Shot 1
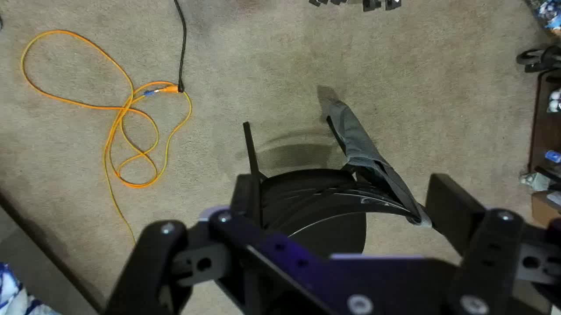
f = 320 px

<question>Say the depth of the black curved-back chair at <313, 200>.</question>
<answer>Approx. 809 mm</answer>
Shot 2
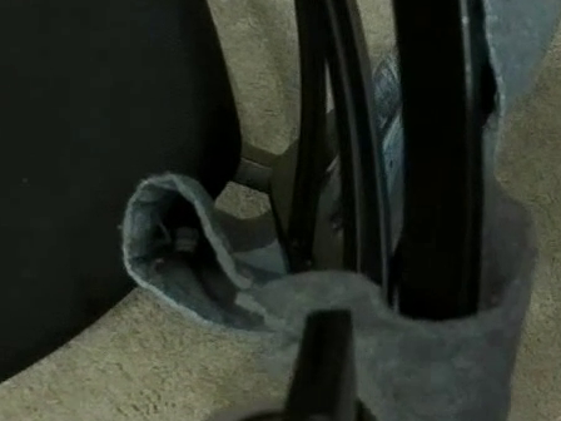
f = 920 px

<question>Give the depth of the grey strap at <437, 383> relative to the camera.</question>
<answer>Approx. 166 mm</answer>
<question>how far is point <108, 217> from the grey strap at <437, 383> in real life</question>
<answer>Approx. 463 mm</answer>
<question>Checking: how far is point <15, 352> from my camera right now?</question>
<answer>Approx. 651 mm</answer>
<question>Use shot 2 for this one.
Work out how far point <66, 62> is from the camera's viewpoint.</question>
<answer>Approx. 579 mm</answer>
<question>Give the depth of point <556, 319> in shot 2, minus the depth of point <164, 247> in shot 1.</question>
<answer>999 mm</answer>
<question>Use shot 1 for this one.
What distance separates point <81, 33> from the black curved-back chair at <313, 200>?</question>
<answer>Approx. 1100 mm</answer>
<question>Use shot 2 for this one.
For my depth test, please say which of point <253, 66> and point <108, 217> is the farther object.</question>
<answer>Point <253, 66></answer>
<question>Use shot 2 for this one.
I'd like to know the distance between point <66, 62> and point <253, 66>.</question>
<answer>Approx. 502 mm</answer>
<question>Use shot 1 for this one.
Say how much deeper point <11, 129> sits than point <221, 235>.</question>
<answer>Approx. 1227 mm</answer>
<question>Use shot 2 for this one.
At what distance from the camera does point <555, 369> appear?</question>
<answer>Approx. 1113 mm</answer>
